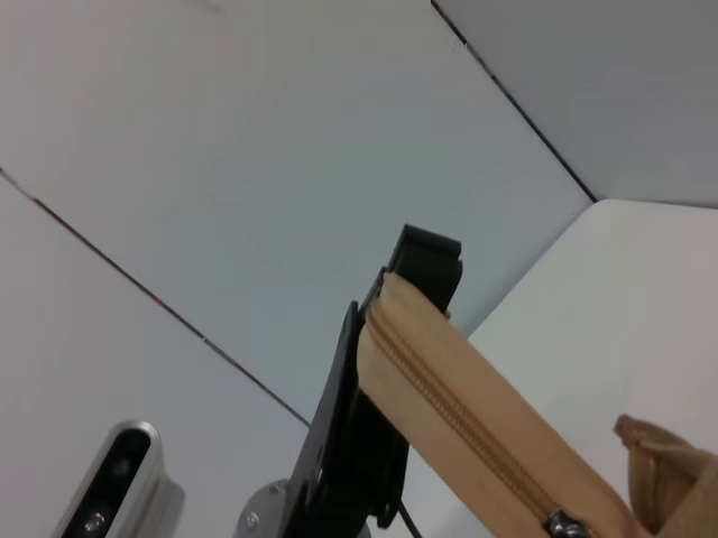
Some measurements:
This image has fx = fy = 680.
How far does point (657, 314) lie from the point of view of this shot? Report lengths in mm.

556 millimeters

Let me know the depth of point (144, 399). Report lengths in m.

0.701 meters

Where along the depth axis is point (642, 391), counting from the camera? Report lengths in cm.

51.1 centimeters

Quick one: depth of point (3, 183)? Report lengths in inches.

24.6 inches

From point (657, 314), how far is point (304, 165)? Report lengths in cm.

35.8 centimeters

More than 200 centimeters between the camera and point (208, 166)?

nope

